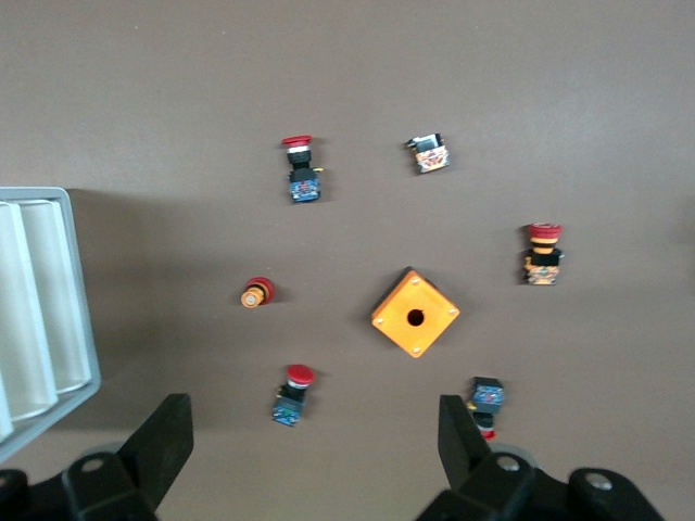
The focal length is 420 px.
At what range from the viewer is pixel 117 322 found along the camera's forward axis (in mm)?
582

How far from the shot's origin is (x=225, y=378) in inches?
23.27

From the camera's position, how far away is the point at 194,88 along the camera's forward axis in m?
0.52

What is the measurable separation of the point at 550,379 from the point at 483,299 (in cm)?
14.9

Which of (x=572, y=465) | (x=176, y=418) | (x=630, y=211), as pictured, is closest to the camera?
(x=176, y=418)

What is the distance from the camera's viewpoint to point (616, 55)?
0.49m

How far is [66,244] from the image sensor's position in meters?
0.54

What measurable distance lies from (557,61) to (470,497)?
548 mm

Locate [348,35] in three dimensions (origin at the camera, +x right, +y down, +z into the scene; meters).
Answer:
(-0.003, -0.275, 0.500)

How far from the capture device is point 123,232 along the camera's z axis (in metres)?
0.56

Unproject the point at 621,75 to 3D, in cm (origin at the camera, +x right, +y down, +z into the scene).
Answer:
(32.3, -22.6, 49.7)

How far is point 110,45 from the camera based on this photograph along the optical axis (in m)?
0.51

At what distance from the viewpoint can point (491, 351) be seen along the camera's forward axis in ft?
1.86

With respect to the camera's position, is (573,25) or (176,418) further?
(573,25)

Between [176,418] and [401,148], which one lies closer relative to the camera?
[176,418]

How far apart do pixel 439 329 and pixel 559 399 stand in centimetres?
22.8

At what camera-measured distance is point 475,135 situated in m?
0.52

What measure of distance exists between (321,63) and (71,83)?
0.32 meters

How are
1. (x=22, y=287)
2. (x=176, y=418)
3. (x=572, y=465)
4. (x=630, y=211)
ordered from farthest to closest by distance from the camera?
(x=572, y=465) > (x=630, y=211) > (x=22, y=287) > (x=176, y=418)

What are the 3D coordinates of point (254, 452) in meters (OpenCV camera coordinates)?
(-0.140, 0.273, 0.612)

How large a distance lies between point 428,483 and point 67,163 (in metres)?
0.66

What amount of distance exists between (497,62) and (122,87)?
1.519ft
